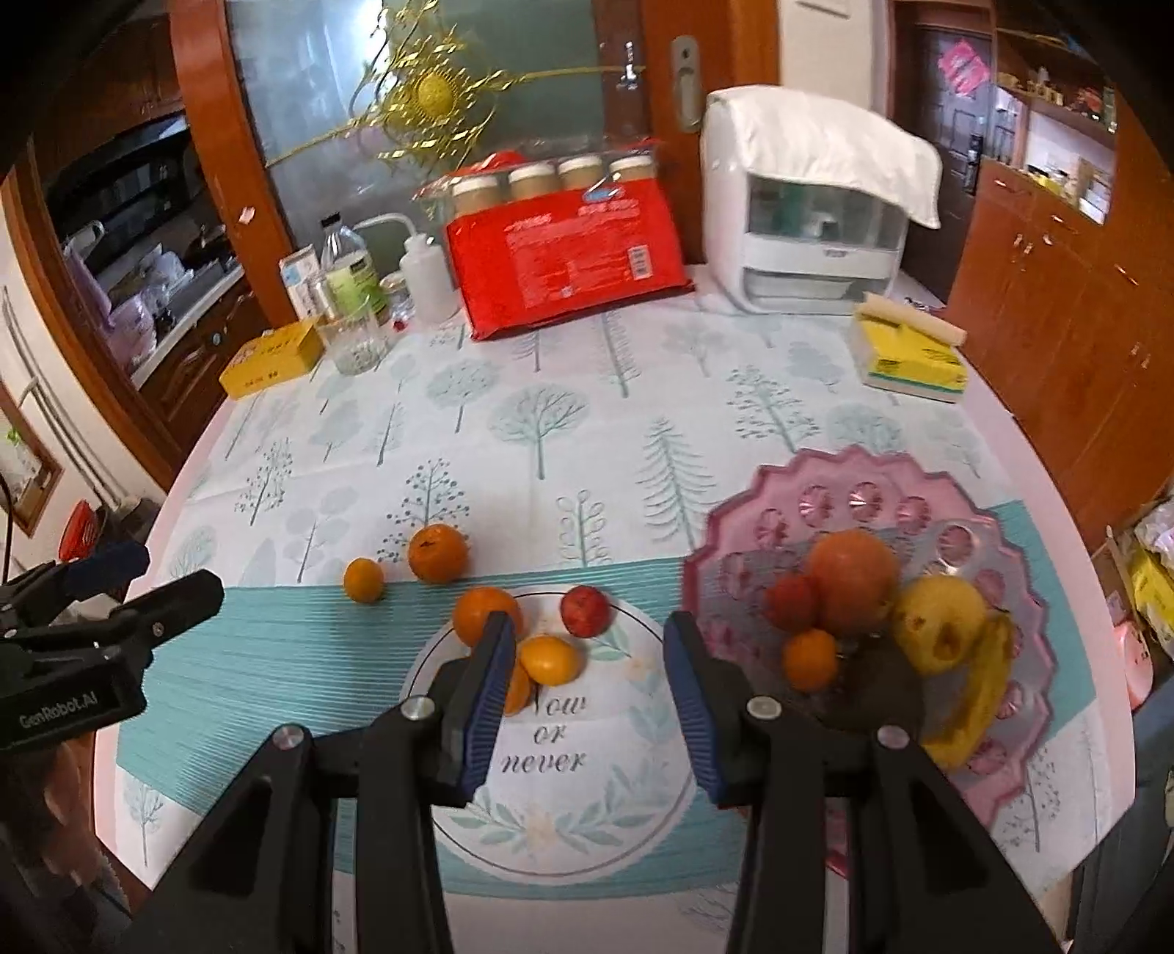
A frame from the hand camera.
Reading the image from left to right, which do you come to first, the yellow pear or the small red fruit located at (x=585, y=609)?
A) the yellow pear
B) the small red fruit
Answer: B
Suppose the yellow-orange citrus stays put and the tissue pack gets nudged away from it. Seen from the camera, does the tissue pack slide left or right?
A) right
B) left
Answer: A
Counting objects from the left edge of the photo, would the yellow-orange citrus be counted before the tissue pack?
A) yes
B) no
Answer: A
